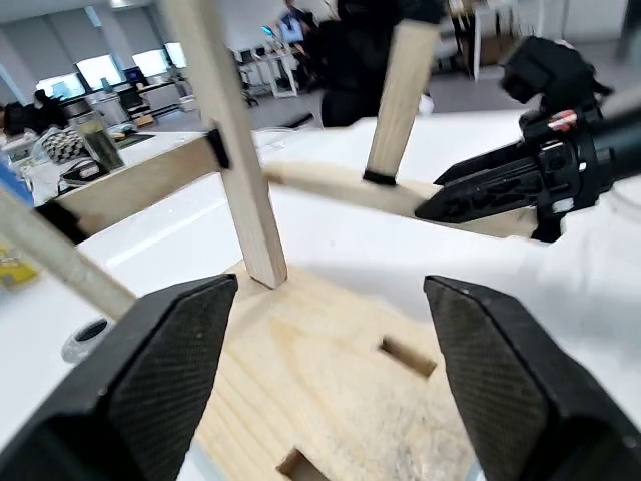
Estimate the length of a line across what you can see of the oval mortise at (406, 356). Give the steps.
Actual size ≈ 3.4 cm
Endpoints: (382, 342), (432, 371)
Size in the image = √((432 − 382)² + (371 − 342)²) = 58 px
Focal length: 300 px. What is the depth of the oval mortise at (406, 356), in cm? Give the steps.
Depth = focal length × actual size ÷ size in the image = 300 × 3.4 ÷ 58 = 17.6 cm
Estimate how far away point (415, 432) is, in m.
0.151
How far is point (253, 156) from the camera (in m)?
0.200
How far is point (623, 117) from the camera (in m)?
0.165
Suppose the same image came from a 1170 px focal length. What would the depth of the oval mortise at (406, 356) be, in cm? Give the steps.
Depth = focal length × actual size ÷ size in the image = 1170 × 3.4 ÷ 58 = 68.6 cm
